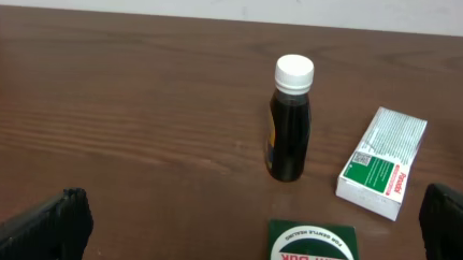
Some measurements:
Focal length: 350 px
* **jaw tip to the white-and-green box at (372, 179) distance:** 22.0 cm
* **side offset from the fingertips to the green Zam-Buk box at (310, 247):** 4.4 cm right
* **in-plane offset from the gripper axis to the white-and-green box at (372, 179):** 10.2 cm right / 12.6 cm down
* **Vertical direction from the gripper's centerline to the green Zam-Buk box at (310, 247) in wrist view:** down
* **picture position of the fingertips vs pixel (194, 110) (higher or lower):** lower
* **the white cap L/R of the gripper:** right
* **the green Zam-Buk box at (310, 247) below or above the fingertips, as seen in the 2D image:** below
